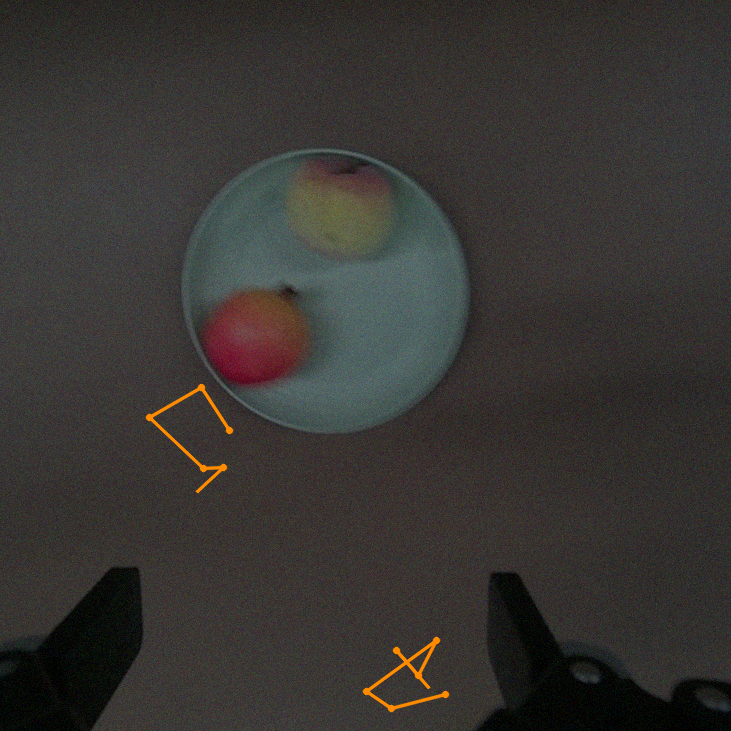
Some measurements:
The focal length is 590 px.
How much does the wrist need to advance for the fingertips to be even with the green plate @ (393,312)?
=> 34.2cm
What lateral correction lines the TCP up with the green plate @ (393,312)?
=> 4.3cm to the right
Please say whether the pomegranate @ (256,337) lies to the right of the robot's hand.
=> No
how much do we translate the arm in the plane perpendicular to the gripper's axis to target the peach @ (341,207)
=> 0.2cm to the right, then 14.2cm up
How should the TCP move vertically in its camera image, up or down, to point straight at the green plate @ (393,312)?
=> Up
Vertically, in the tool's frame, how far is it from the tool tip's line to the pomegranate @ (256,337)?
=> 5.1cm up
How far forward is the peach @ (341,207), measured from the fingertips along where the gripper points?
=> 26.7cm
